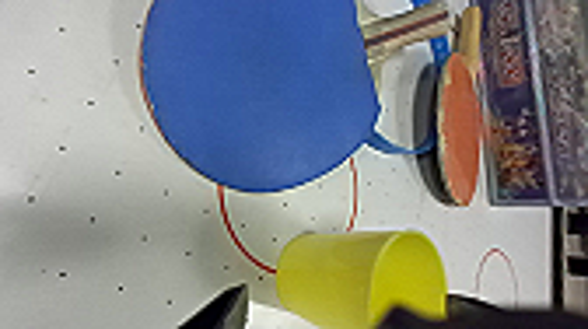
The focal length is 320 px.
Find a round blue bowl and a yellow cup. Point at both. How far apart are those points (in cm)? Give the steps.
Round blue bowl: pixel (253, 89), depth ≈ 19.5 cm
Yellow cup: pixel (362, 278), depth ≈ 15.3 cm
Offset in the image plane ≈ 11.7 cm
Depth offset = 19.5 − 15.3 = 4.2 cm
Distance = √(offset in the image plane² + depth offset²) = √(11.7² + 4.2²) = 12.4 cm
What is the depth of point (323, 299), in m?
0.172
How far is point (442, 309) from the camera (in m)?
0.184
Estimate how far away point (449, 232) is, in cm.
34.7
